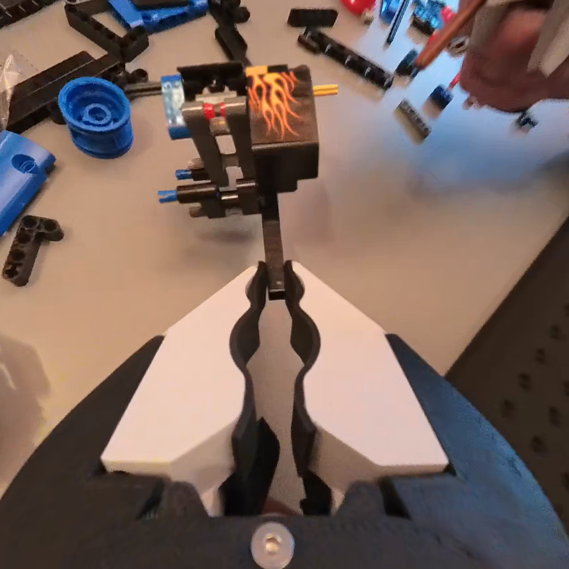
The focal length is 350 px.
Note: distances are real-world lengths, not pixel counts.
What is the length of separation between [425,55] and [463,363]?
5.84 inches

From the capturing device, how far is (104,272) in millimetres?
161

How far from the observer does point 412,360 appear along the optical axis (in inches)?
3.38

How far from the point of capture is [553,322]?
0.21 meters

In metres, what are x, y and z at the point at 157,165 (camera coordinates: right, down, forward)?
(-0.068, -0.063, 0.189)

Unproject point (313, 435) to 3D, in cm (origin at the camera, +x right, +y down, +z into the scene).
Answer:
(0.6, 3.0, 6.8)

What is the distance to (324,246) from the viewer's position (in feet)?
0.67

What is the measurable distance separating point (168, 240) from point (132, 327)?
47 millimetres

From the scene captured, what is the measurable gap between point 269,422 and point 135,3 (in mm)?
242

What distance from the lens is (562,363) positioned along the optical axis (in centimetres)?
20.2

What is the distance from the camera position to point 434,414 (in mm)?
72

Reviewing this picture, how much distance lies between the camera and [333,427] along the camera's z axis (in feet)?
0.23

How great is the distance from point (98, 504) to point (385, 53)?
12.80 inches

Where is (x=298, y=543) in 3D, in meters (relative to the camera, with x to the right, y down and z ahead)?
(0.002, 0.037, 0.048)

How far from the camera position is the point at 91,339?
0.15 m

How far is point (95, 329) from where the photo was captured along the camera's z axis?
0.499ft
